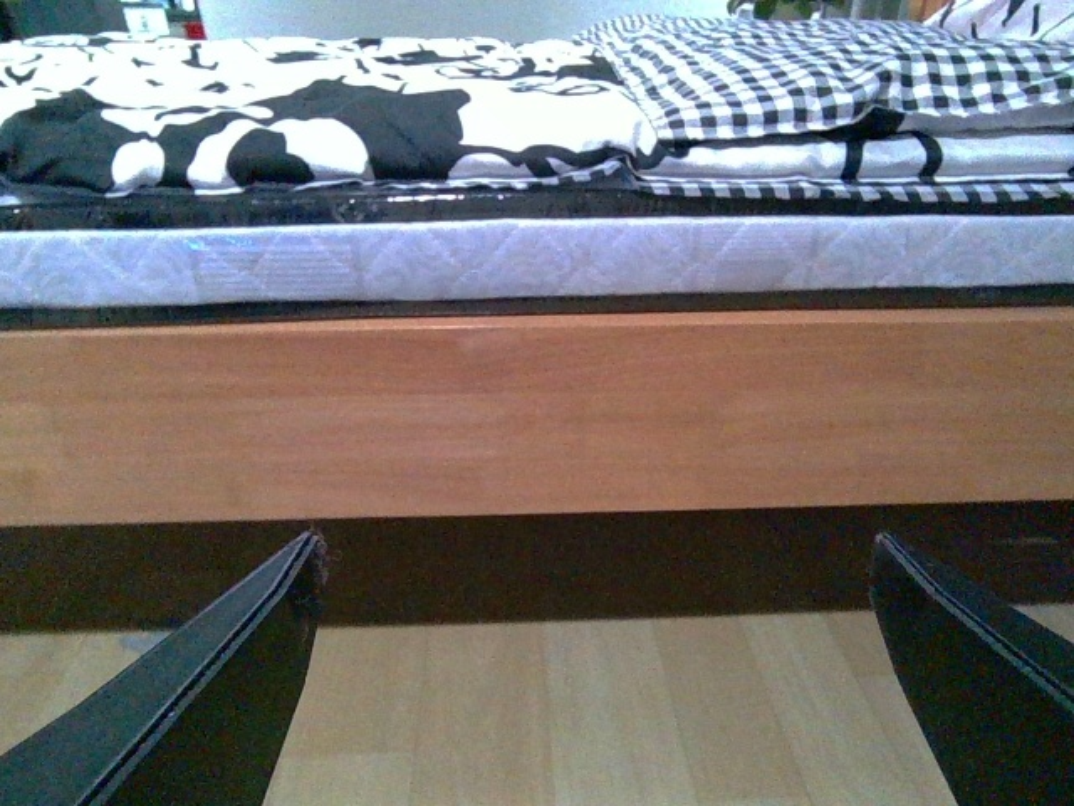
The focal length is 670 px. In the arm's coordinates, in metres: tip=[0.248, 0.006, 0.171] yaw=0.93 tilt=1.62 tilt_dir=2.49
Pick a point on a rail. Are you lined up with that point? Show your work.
Rail: pixel (537, 412)
Spot straight below the gripper: below the image
Offset right in the image ≈ -0.012 m
Offset up in the image ≈ 0.357 m
Image right, in the arm's axes = (cos(yaw), sin(yaw)) = (cos(0.93), sin(0.93)) = (0.598, 0.802)
Image up, in the arm's axes = (-sin(yaw), cos(yaw)) = (-0.802, 0.598)
Move = offset right × image right + offset up × image up = -0.012 × (0.598, 0.802) + 0.357 × (-0.802, 0.598) = (-0.293, 0.204) m
Target = tip + move = (0.248, 0.006) + (-0.293, 0.204) = (-0.045, 0.210) m
Distance to move = √((-0.293)² + 0.204²) = 0.357 m
Lined up (within 0.02 m)? 0.357 ≥ 0.02, so no
